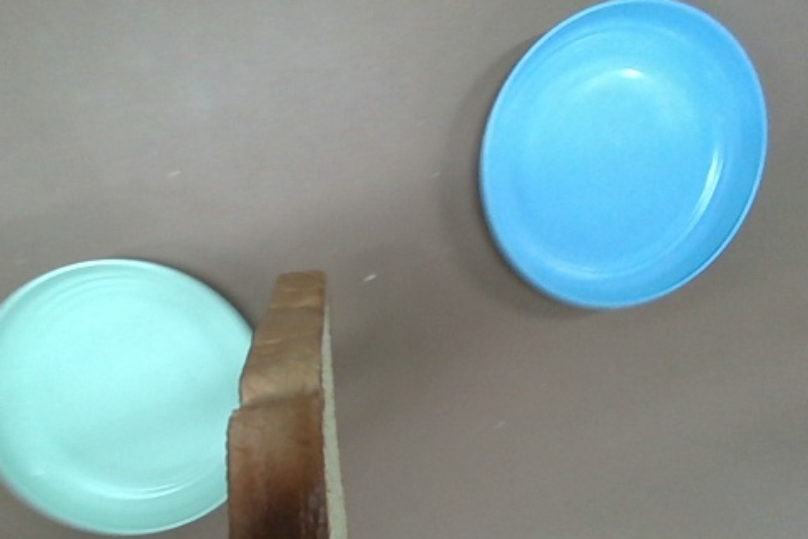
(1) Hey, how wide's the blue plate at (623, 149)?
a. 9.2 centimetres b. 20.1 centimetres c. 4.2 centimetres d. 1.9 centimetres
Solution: b. 20.1 centimetres
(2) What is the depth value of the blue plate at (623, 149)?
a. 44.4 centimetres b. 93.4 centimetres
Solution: a. 44.4 centimetres
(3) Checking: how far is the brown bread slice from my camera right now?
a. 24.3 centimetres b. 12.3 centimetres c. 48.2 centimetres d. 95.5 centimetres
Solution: b. 12.3 centimetres
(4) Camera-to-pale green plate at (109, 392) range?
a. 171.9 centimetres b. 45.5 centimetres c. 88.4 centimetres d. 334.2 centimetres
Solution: b. 45.5 centimetres
